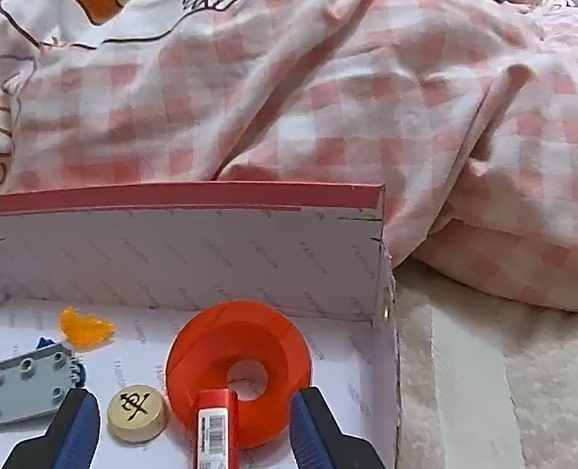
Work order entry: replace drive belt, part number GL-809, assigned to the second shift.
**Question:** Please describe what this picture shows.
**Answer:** A gripper reaches over an open box holding several small colourful items, with checked bedding behind it.

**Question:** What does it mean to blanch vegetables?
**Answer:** Boil them briefly, then cool them quickly

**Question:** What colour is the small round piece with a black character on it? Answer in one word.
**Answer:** Beige

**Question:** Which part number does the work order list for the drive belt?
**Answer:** GL-809

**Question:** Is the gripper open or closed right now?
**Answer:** It is open

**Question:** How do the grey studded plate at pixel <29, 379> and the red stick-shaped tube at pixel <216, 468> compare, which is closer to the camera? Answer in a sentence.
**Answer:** The red stick-shaped tube is nearer.

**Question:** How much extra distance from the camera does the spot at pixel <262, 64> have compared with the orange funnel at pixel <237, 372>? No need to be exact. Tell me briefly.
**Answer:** Around 36mm, I think.

